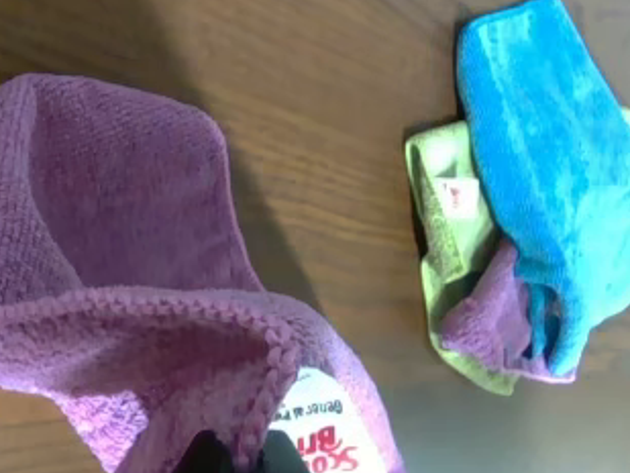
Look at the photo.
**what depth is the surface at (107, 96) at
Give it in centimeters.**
about 20.5 cm

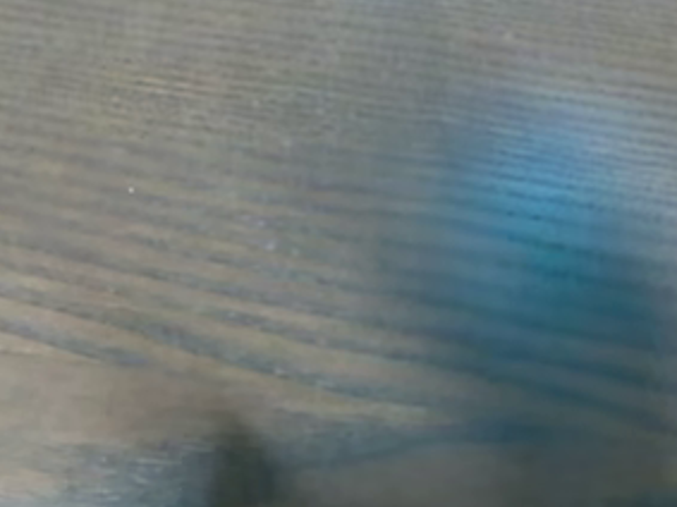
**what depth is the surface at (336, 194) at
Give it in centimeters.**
about 19.9 cm

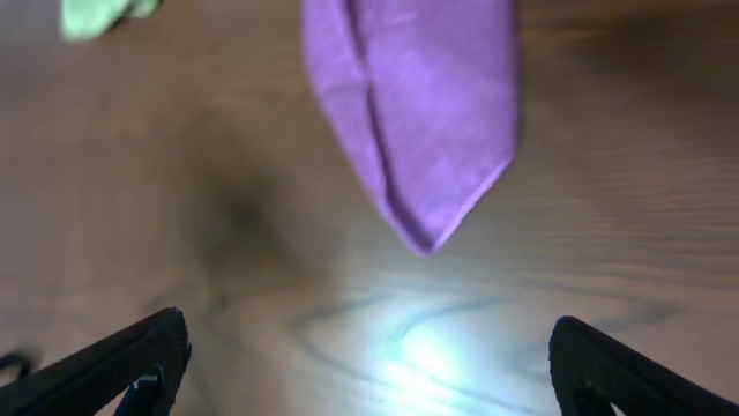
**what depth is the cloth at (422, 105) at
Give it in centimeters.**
about 29.0 cm

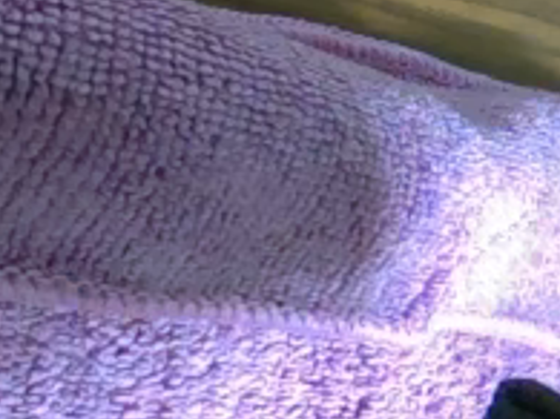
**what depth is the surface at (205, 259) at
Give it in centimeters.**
about 12.6 cm

